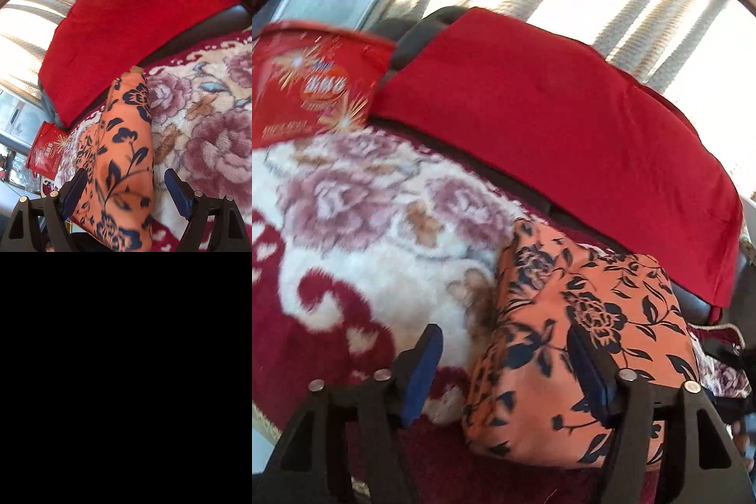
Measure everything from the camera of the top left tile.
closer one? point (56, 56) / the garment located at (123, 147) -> Looks like the garment located at (123, 147).
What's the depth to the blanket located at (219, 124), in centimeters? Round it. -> 12 cm, roughly.
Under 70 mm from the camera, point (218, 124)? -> No
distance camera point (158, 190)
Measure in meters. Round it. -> Around 0.14 m.
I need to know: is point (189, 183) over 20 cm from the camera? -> No
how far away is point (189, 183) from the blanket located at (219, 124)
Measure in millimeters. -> Around 83 mm, point to point.
